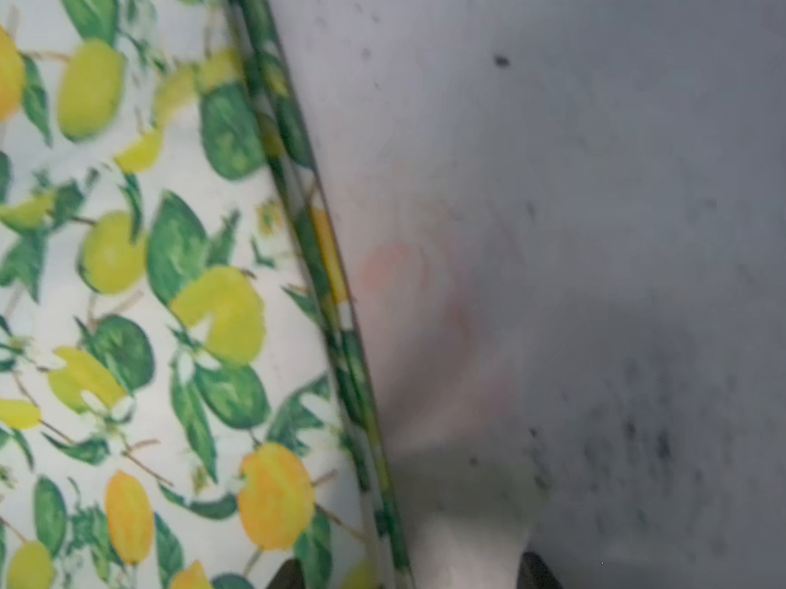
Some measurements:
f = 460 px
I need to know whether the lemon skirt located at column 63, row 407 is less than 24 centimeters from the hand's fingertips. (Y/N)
Y
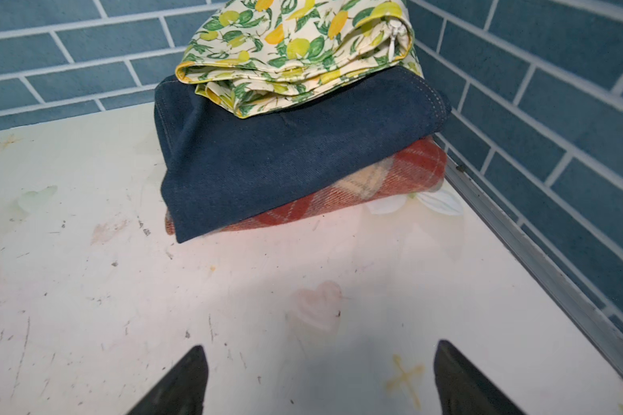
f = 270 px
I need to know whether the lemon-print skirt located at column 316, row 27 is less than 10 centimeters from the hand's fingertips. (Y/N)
N
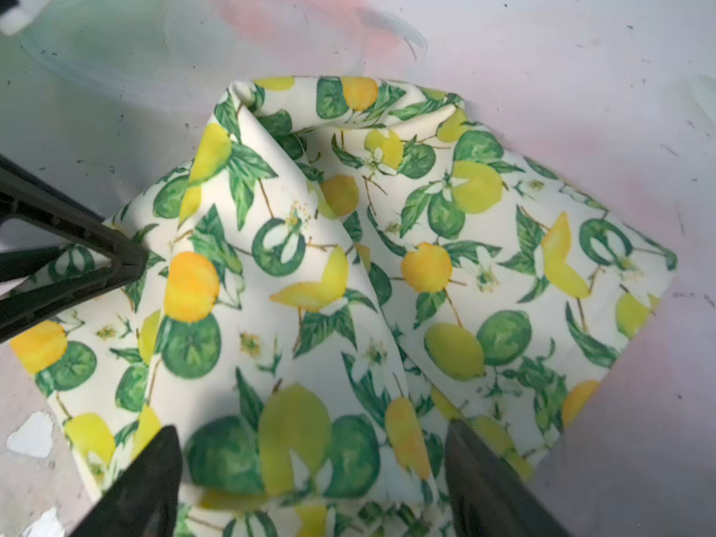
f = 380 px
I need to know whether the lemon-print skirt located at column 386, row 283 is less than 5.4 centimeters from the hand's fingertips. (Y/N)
N
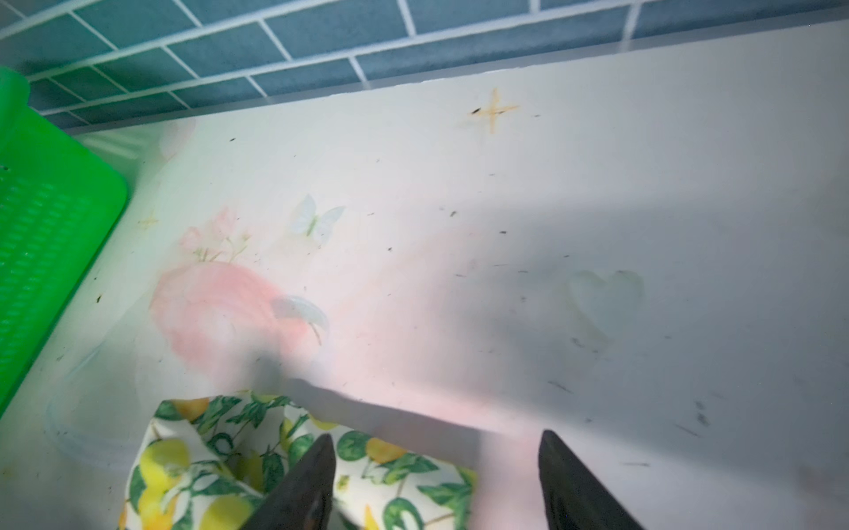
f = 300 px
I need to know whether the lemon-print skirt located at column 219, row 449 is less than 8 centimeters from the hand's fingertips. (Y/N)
N
